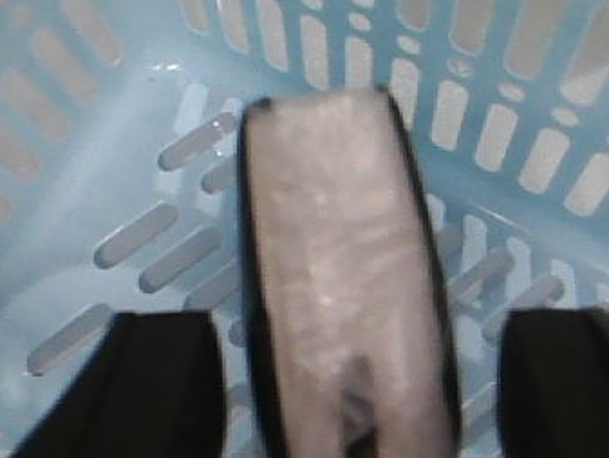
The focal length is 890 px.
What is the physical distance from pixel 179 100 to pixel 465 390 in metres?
0.172

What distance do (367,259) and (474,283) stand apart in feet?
0.845

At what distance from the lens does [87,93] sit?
0.366 meters

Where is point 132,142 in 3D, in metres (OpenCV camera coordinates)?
(-0.075, -0.038, 0.388)

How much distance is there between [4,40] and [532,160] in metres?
0.191

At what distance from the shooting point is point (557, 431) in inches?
3.63

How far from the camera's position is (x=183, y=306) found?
0.362m

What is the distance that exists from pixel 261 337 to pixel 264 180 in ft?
0.066

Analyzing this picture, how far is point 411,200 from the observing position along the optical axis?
4.41 inches

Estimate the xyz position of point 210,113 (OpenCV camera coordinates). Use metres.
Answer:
(-0.041, -0.051, 0.389)

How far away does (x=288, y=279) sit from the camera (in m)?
0.108

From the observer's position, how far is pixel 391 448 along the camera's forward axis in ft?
0.326

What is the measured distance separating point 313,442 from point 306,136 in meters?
0.038

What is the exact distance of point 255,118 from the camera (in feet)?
0.385

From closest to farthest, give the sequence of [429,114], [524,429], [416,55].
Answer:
[524,429]
[416,55]
[429,114]

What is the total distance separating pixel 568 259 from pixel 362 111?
0.859ft

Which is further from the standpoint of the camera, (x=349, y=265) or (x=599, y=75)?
(x=599, y=75)

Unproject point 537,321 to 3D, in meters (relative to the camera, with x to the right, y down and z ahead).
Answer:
(0.029, 0.011, 0.110)

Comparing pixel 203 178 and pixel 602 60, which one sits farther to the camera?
pixel 203 178

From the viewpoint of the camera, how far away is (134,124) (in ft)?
1.279

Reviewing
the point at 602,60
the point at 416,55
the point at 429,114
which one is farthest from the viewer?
the point at 429,114

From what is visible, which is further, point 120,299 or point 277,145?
point 120,299

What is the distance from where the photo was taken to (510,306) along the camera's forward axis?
1.167 feet
